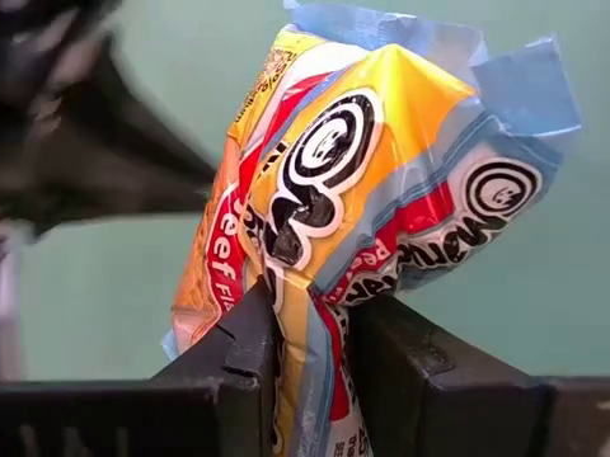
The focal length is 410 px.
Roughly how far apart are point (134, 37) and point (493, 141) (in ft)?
1.240

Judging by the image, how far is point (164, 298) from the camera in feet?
0.832

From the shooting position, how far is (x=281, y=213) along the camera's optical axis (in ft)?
0.270

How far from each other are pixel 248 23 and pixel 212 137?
0.268 feet

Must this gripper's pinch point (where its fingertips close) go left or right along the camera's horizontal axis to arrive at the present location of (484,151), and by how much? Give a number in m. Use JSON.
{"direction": "right", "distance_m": 0.027}

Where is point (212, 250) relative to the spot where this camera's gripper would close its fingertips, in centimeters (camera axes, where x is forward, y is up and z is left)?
(0.2, 1.2, 3.0)

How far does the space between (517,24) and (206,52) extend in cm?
20.2

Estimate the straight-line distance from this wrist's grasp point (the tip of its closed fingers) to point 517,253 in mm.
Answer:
84

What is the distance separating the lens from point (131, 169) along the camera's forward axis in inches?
6.60

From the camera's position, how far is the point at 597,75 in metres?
0.152

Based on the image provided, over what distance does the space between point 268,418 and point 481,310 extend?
0.106m

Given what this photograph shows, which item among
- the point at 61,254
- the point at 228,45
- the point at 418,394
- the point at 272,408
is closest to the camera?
the point at 418,394

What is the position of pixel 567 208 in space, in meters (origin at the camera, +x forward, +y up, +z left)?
(0.147, 0.007, -0.091)

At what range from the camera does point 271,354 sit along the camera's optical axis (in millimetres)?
75

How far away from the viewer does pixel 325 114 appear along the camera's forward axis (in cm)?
8.4

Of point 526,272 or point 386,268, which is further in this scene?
point 526,272

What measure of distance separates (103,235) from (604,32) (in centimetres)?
31.7

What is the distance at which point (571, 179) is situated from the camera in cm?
14.9

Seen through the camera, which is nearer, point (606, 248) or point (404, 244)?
point (404, 244)

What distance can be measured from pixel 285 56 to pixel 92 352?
0.265 m

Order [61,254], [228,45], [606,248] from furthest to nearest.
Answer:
[61,254]
[228,45]
[606,248]

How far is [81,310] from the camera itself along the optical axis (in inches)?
11.96

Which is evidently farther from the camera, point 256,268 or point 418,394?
point 256,268

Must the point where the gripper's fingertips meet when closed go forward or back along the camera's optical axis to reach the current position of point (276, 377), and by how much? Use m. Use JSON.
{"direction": "back", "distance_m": 0.025}

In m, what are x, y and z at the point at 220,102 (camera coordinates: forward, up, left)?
(0.269, 0.083, 0.056)

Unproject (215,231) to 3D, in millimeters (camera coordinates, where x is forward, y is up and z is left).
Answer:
(111, -1, 25)

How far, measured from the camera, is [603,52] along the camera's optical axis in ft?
0.501
